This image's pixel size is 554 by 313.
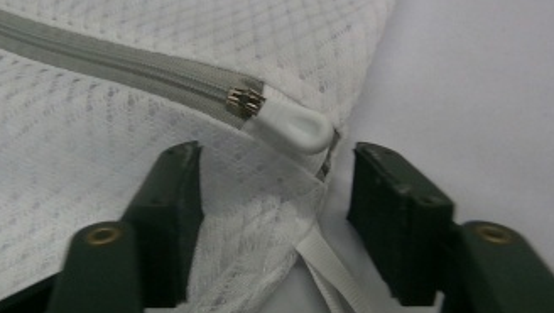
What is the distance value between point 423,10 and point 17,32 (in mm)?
154

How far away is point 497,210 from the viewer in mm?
109

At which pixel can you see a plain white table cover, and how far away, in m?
[509, 68], 0.134 m

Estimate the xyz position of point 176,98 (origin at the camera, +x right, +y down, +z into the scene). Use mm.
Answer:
(-30, -17, 107)

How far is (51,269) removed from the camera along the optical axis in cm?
9.9

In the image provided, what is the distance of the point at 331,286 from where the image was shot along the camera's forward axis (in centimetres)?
9.0

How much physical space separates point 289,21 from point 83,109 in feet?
0.235

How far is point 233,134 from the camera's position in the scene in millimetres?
100

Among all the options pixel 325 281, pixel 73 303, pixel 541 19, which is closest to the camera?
pixel 73 303

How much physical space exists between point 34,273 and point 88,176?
3.0cm

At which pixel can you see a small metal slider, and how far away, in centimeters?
(244,100), 10.0 centimeters

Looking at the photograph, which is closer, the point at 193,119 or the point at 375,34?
the point at 193,119

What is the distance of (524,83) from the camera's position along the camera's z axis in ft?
0.429

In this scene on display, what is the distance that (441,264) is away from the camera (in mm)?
71

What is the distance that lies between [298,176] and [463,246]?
43mm

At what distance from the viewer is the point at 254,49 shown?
114mm

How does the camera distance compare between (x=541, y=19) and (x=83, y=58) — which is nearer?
(x=83, y=58)

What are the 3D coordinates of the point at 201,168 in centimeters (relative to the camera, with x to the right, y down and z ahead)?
(-2.1, 0.3, 10.0)

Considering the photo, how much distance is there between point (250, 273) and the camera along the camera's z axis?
3.51 inches
